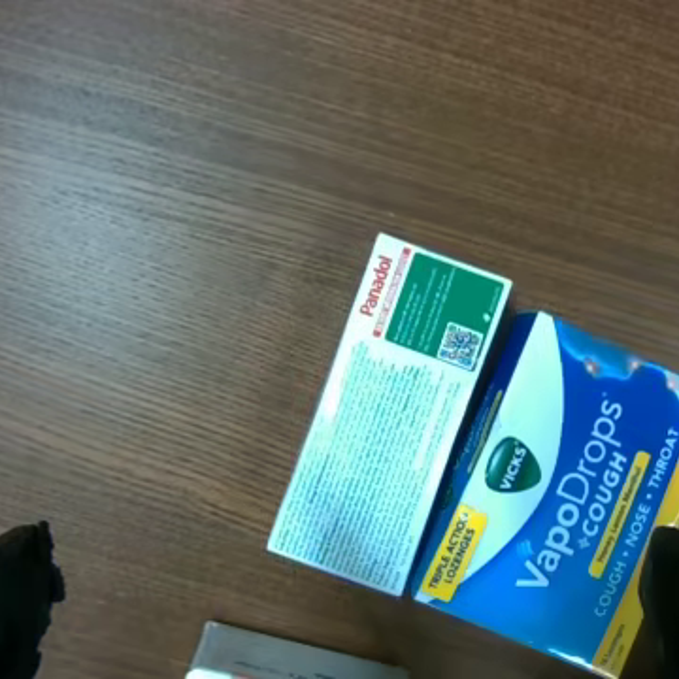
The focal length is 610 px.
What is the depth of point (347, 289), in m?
0.24
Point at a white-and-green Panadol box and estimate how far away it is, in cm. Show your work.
Pixel: (389, 415)
Opposite edges: (332, 572), (447, 259)
Span in pixels = sqrt((447 - 332)^2 + (572 - 259)^2) = 333 px
True span: about 11.8 cm
Distance = focal length * true span / span in pixels = 610 * 11.8 / 333 = 21.6 cm
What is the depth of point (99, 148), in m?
0.24
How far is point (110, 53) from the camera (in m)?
0.24
